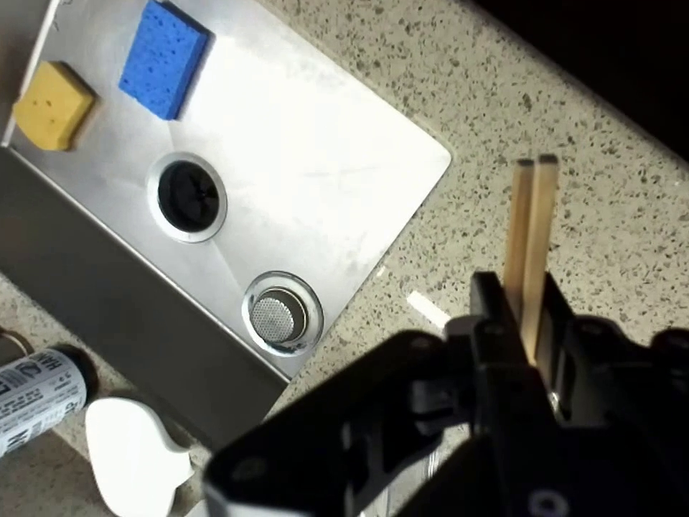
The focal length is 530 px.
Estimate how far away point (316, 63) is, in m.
0.56
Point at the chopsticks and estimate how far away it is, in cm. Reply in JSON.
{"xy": [537, 240], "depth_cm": 15.0}
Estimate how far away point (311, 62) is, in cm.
56.5
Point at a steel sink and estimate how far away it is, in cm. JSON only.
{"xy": [303, 143], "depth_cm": 59.2}
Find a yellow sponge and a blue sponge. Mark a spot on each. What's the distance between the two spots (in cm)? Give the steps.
Yellow sponge: pixel (52, 106), depth ≈ 64.2 cm
Blue sponge: pixel (163, 61), depth ≈ 59.3 cm
Offset across the image ≈ 16.4 cm
Depth offset = 64.2 - 59.3 = 4.9 cm
Total distance = √(offset across the image² + depth offset²) = √(16.4² + 4.9²) = 17.1 cm
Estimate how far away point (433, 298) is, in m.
0.42
